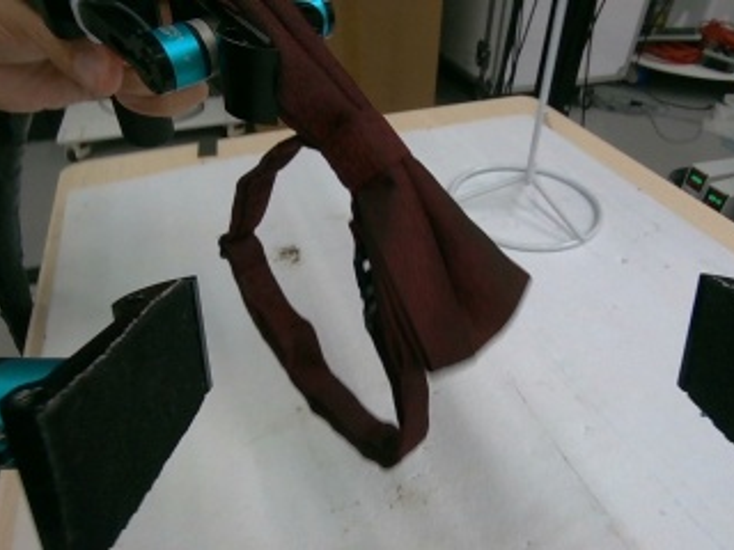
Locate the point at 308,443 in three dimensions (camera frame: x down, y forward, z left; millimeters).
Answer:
(91, 270, 31)

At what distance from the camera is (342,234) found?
0.42 metres

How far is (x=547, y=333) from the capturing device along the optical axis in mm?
327

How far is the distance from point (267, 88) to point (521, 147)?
1.522ft

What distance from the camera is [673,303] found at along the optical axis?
346 mm

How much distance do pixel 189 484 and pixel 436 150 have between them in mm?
405

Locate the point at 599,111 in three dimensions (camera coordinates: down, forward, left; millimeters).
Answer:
(-784, 2320, -1113)

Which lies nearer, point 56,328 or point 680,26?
point 56,328

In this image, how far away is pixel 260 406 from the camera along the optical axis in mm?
289

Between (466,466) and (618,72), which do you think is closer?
(466,466)

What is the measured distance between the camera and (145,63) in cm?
13.0

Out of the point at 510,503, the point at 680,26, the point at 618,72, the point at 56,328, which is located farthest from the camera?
the point at 680,26

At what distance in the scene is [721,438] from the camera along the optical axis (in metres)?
0.26

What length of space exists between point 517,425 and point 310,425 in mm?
115

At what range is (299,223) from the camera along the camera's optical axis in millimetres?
429

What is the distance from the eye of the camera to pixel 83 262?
395mm

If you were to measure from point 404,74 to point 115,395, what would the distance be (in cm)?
196.6
